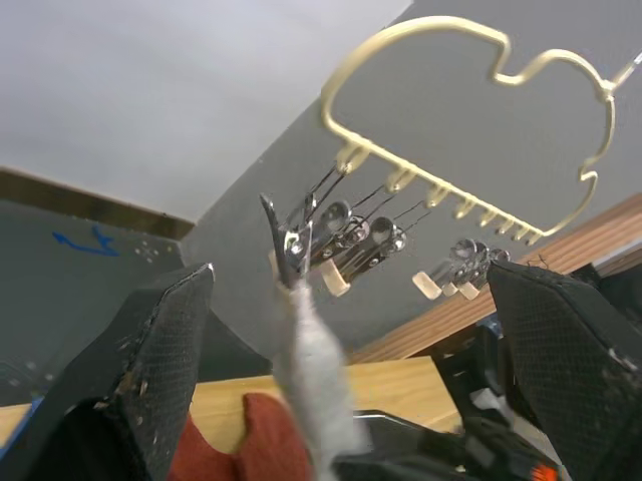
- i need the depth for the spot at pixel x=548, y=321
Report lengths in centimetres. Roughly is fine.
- about 8 cm
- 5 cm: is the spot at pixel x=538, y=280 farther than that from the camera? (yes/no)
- yes
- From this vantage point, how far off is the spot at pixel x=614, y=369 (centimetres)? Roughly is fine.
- about 6 cm
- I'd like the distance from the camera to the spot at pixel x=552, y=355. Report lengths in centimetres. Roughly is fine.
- about 8 cm
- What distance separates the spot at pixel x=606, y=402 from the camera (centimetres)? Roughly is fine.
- about 6 cm
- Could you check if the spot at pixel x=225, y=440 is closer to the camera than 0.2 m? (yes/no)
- no
